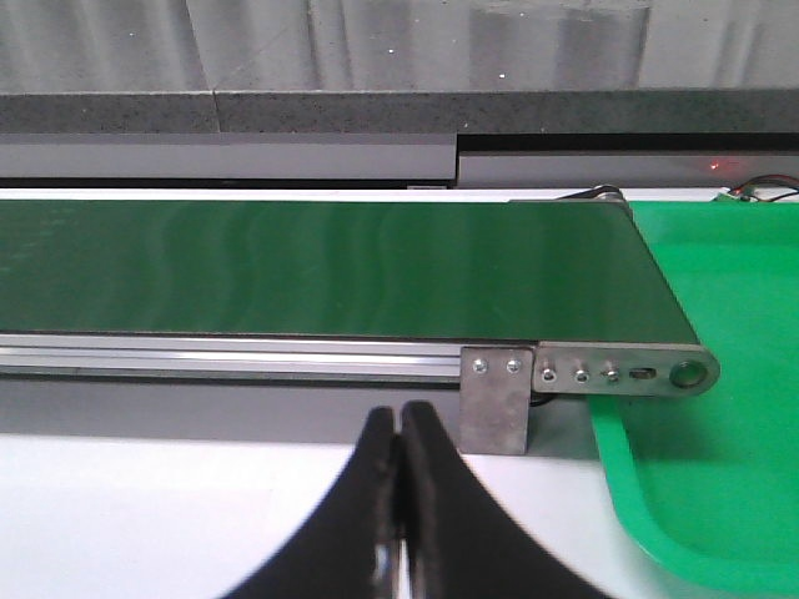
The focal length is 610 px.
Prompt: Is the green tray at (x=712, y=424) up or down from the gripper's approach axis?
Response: Down

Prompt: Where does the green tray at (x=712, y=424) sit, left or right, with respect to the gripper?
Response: Right!

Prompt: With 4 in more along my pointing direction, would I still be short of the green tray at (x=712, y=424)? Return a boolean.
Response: True

